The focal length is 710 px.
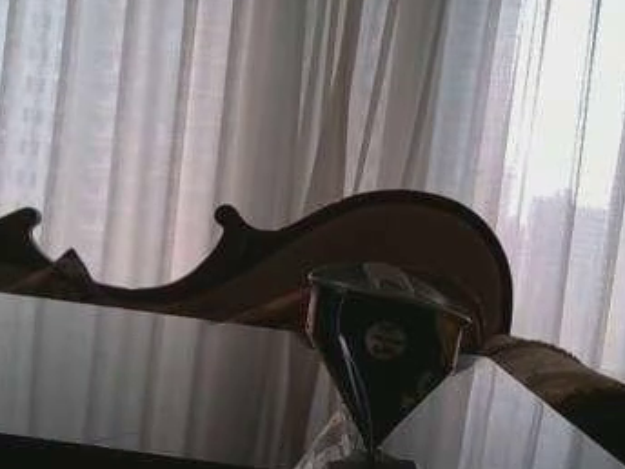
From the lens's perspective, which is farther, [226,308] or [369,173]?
[369,173]

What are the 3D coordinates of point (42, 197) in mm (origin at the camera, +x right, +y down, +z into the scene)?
(-948, -126, 2556)

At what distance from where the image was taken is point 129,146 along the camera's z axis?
255.6cm

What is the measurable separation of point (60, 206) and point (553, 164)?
1.745 metres

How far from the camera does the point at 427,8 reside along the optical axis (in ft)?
8.411

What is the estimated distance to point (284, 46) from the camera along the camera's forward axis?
2548 mm

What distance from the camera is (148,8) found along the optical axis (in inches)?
100.95

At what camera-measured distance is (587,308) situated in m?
2.486

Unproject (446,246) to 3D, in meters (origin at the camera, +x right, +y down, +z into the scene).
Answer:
(0.352, 0.034, 1.866)

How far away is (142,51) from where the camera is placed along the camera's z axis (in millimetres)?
2562

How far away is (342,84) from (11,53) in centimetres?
115.7

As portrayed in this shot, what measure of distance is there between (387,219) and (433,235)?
0.127 meters

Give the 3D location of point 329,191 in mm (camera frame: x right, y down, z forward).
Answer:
(63, -144, 2507)

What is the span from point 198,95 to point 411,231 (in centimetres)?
105.5

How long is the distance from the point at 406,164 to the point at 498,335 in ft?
3.119

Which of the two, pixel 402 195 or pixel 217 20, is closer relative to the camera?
pixel 402 195

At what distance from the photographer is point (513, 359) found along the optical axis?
4.841 ft

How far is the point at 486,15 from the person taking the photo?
2551mm

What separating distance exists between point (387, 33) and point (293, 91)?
0.387m

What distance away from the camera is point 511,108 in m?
2.540

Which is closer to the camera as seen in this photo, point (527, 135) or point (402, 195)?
point (402, 195)
